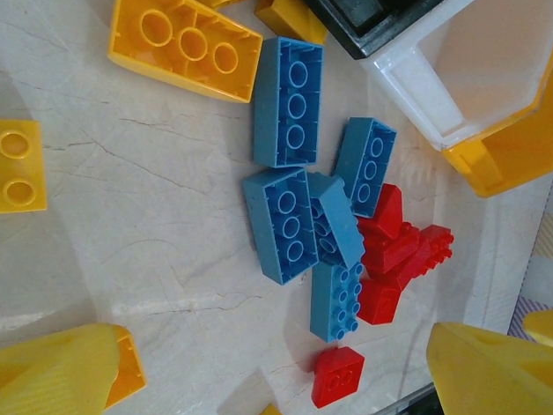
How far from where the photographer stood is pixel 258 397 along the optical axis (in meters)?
0.248

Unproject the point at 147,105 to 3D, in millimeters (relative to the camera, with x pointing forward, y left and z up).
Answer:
(157, 59, 47)

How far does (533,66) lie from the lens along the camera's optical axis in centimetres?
24.5

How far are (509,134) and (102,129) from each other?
37.5 cm

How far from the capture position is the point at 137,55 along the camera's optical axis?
132 mm

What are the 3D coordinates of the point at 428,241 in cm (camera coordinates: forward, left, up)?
(29.4, -12.8, -2.9)

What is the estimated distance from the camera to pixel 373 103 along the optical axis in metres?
0.258

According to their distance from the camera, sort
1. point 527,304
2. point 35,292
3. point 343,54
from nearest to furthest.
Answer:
1. point 35,292
2. point 343,54
3. point 527,304

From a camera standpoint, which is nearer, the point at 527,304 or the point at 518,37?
the point at 518,37

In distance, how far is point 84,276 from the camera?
0.509ft

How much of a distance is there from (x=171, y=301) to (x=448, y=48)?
299 millimetres

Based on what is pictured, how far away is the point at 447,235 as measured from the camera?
1.113 ft

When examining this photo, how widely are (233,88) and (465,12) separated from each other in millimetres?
252

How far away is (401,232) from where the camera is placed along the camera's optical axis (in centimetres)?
27.4

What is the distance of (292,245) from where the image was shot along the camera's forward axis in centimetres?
21.1

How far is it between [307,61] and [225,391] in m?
0.210

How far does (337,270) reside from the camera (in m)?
0.240

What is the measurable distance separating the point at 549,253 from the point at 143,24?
800 mm

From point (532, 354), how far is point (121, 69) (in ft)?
0.549

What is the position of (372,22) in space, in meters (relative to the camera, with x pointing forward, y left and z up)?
(0.182, -0.050, 0.097)

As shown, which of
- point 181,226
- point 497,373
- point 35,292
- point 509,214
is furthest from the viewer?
point 509,214

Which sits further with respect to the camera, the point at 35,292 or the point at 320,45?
the point at 320,45

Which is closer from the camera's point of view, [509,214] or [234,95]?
[234,95]
